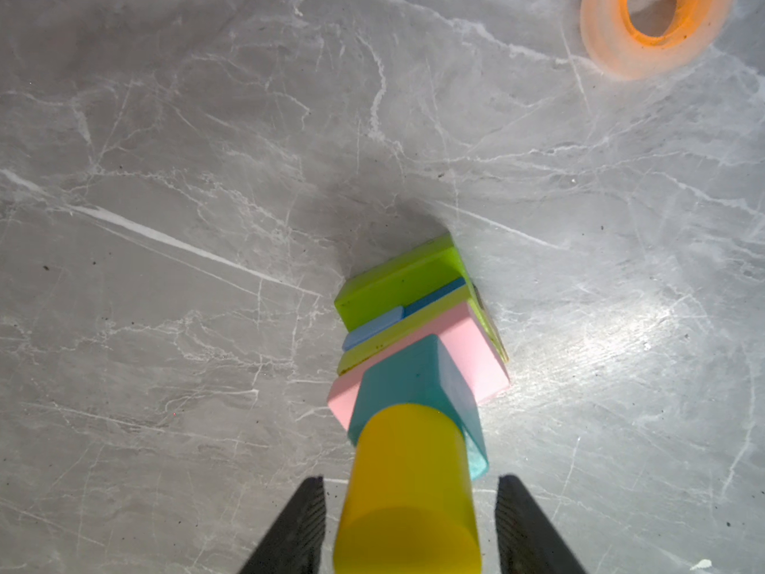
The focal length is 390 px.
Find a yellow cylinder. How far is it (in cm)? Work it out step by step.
Pixel: (408, 559)
Edge pixels: (339, 523), (472, 505)
Size in pixels = √((472 - 339)² + (523 - 505)²) = 134 px
Real size ≈ 2.7 cm
Depth = focal length · real size / size in pixels = 390 · 2.7 / 134 = 7.9 cm
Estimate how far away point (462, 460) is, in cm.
9.1
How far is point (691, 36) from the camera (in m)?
0.15
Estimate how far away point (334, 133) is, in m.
0.18
